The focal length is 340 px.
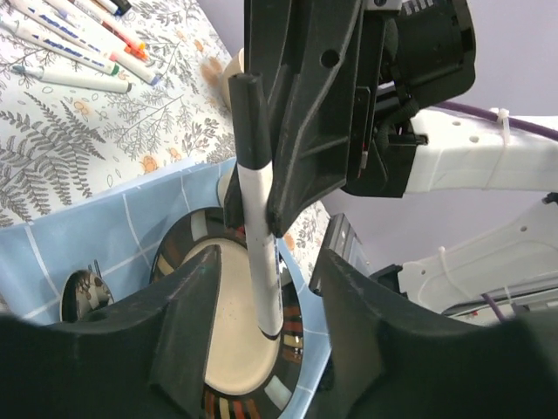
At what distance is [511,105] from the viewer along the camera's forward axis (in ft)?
1.810

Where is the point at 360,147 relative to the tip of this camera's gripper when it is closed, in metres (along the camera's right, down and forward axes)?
(0.048, -0.052, 0.033)

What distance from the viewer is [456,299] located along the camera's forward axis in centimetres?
41.2

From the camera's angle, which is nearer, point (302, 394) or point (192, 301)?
point (192, 301)

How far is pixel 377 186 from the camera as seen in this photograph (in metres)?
0.279

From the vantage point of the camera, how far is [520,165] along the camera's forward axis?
0.277m

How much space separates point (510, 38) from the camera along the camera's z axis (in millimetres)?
518

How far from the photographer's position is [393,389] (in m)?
0.062

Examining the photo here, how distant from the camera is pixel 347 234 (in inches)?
29.69

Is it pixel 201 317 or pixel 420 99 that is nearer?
pixel 201 317

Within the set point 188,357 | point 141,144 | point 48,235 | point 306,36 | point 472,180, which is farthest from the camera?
point 141,144

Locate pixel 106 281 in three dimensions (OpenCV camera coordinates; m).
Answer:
(-0.131, 0.054, 0.269)

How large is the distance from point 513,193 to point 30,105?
2.463 feet

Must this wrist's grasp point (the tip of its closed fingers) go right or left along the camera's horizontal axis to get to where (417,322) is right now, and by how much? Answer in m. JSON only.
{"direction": "right", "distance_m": 0.031}

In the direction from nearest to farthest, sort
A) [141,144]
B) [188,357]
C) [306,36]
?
[188,357] < [306,36] < [141,144]

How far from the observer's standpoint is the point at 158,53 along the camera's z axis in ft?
1.448

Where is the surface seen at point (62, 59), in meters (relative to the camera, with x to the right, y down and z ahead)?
(-0.198, -0.144, 0.319)

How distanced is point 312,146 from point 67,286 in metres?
0.184

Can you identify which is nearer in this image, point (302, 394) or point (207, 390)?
point (207, 390)

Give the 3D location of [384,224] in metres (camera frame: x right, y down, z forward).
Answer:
(0.248, 0.027, 0.757)

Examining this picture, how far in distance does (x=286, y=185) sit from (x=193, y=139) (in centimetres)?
33.9

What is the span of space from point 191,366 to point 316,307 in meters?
0.425

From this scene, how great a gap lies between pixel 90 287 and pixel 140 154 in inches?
6.48

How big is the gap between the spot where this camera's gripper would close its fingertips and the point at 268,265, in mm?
12

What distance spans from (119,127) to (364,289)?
0.327 meters

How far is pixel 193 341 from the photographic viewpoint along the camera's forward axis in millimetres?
100

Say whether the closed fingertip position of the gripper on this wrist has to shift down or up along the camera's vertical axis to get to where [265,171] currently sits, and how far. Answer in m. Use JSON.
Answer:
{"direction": "up", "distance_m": 0.032}
